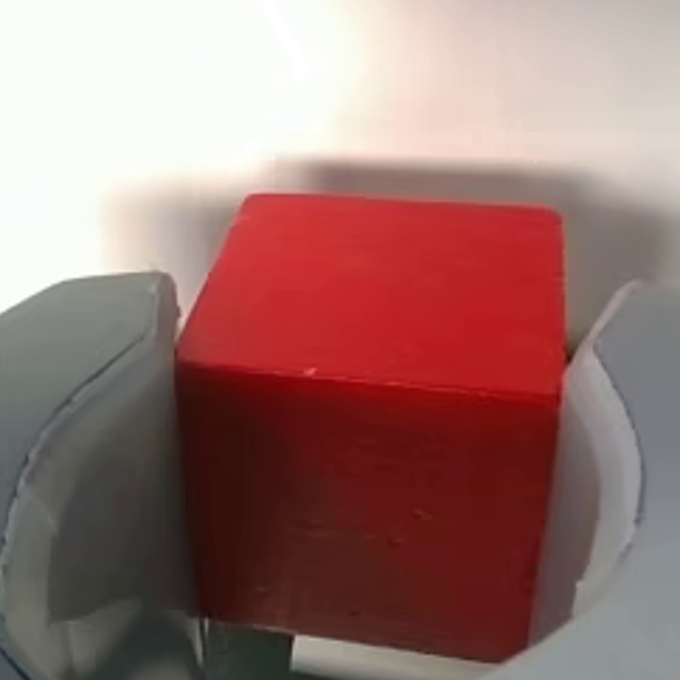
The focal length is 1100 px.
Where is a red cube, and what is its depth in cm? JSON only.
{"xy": [369, 344], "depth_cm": 11.3}
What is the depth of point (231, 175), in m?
0.17
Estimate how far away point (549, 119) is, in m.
0.15
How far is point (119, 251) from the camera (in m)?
0.18
